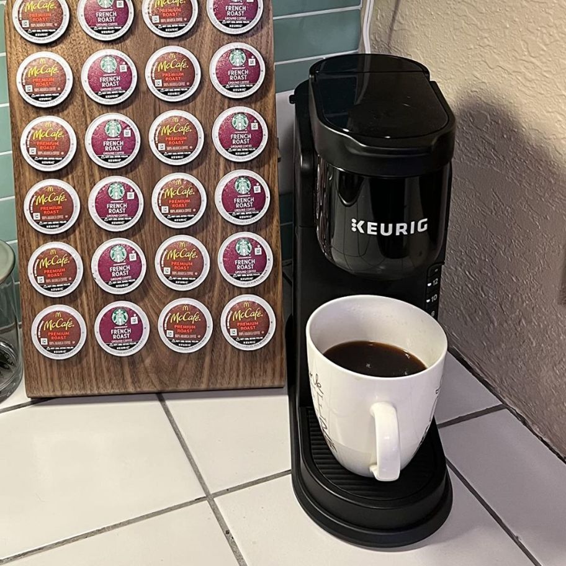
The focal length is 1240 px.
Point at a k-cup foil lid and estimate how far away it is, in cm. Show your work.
Location: (248, 322)
Endpoints: (237, 296), (259, 349)
Size in the image = sqrt((259 - 237)^2 + (349 - 296)^2) = 57 px
True size ≈ 4.9 cm
Depth = focal length * true size / size in the image = 1240 * 4.9 / 57 = 106.6 cm
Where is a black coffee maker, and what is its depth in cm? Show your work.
Location: (368, 252)
Endpoints: (365, 542), (372, 54)
Size in the image = sqrt((372 - 365)^2 + (542 - 54)^2) = 488 px
True size ≈ 35.0 cm
Depth = focal length * true size / size in the image = 1240 * 35.0 / 488 = 88.9 cm
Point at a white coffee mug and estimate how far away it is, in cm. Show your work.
Location: (372, 401)
Endpoints: (370, 295), (379, 479)
Size in the image = sqrt((379 - 370)^2 + (479 - 295)^2) = 184 px
True size ≈ 13.4 cm
Depth = focal length * true size / size in the image = 1240 * 13.4 / 184 = 90.3 cm
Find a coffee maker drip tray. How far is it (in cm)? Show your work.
Location: (363, 494)
Endpoints: (292, 442), (437, 527)
Size in the image = sqrt((437 - 292)^2 + (527 - 442)^2) = 168 px
True size ≈ 12.8 cm
Depth = focal length * true size / size in the image = 1240 * 12.8 / 168 = 94.5 cm
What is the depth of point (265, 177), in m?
1.044
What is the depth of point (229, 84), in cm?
102.2
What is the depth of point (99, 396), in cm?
108.6
